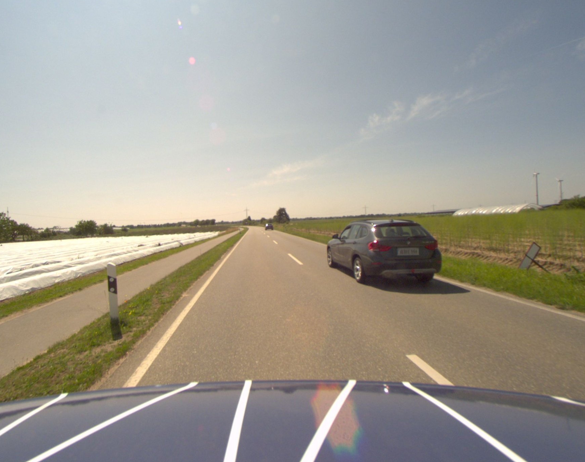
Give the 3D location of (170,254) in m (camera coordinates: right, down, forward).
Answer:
(-8.67, 1.70, 20.62)

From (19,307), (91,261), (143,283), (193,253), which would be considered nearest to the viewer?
(19,307)

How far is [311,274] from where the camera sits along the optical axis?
10.0m

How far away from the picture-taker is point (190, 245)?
3074 centimetres

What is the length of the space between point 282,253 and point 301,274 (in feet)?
21.7

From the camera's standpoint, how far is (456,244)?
544 centimetres

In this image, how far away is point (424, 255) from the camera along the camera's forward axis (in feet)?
17.4

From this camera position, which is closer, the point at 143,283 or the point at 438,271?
the point at 438,271

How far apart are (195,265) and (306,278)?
6.01 meters

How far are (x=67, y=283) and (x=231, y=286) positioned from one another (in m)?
9.12

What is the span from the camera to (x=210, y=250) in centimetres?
2299

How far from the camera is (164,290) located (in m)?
7.94

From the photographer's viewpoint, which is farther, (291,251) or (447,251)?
(291,251)

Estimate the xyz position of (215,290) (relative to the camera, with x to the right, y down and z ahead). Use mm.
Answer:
(-2020, 1523, 7700)

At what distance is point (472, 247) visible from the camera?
554 centimetres

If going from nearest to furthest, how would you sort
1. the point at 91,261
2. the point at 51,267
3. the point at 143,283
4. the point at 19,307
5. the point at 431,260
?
the point at 431,260 < the point at 19,307 < the point at 143,283 < the point at 51,267 < the point at 91,261

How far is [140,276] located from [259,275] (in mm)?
5727

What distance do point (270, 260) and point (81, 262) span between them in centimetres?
1170

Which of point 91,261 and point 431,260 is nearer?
point 431,260

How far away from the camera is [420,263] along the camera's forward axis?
5.43 m

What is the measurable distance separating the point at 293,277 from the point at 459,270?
196 inches

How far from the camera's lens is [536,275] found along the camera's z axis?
9959mm

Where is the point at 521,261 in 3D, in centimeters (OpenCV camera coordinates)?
(773, 105, 1197)
